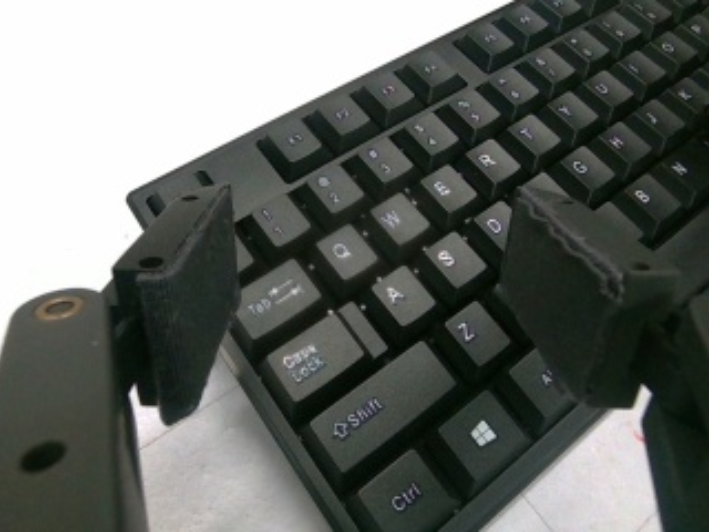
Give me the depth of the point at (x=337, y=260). 13.1 centimeters.
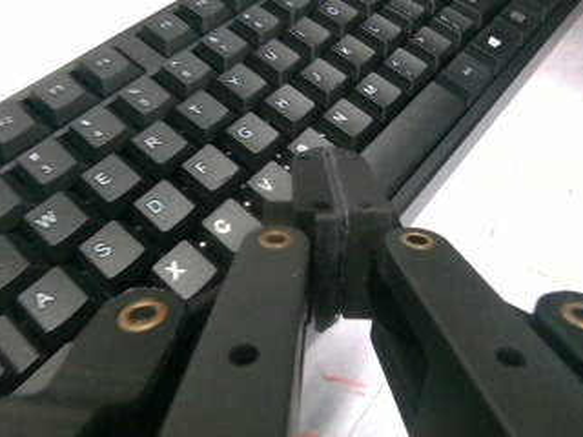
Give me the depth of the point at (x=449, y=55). 16.1 centimeters.
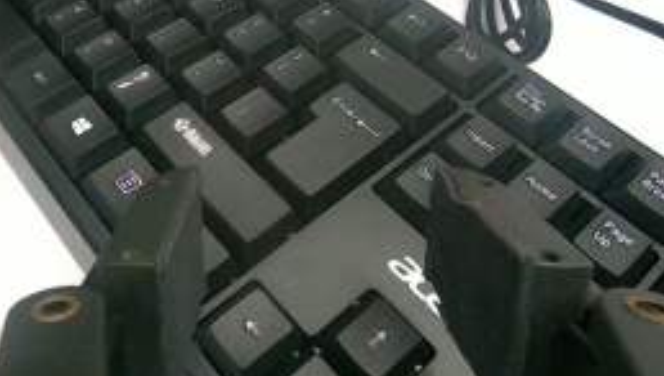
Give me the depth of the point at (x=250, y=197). 13.5 centimeters.
